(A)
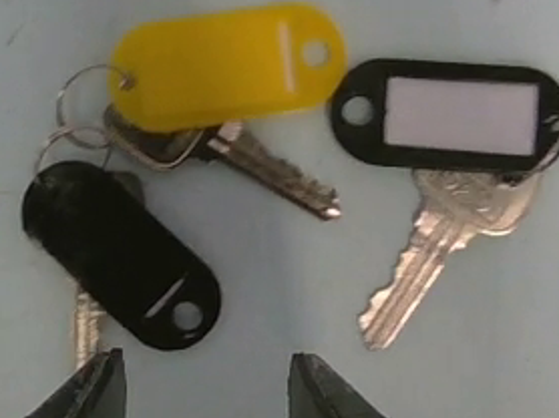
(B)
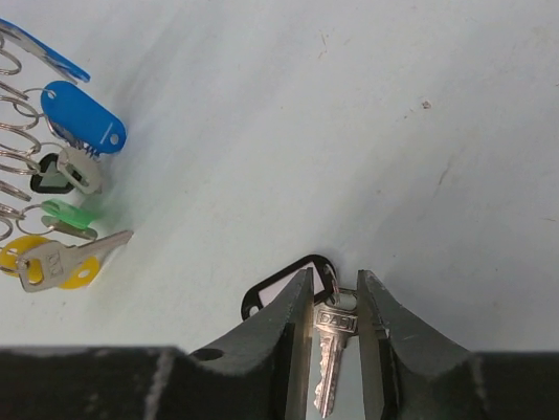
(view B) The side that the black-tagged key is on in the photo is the left.
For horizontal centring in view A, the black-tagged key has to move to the right.
